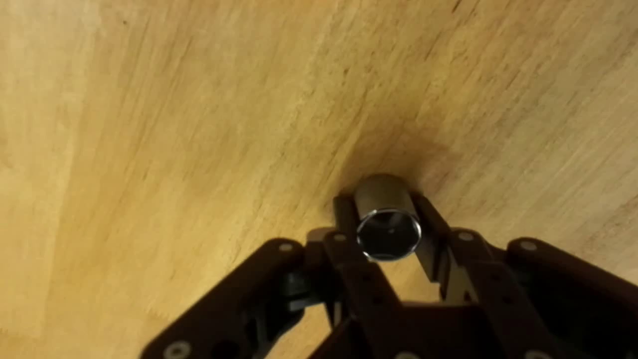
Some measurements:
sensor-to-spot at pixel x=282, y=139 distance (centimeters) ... 15.8
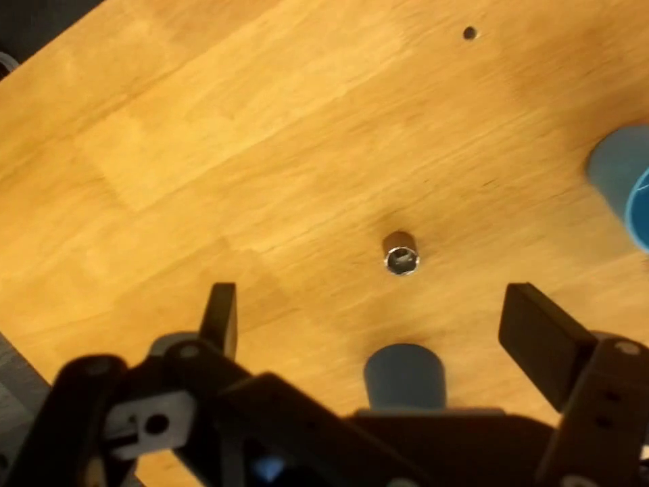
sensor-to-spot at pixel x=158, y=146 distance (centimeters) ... 40.1
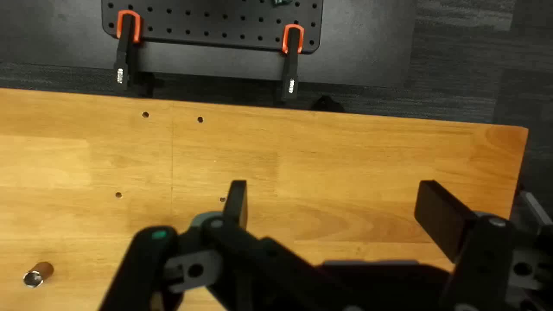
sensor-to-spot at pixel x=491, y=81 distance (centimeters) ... 132.1
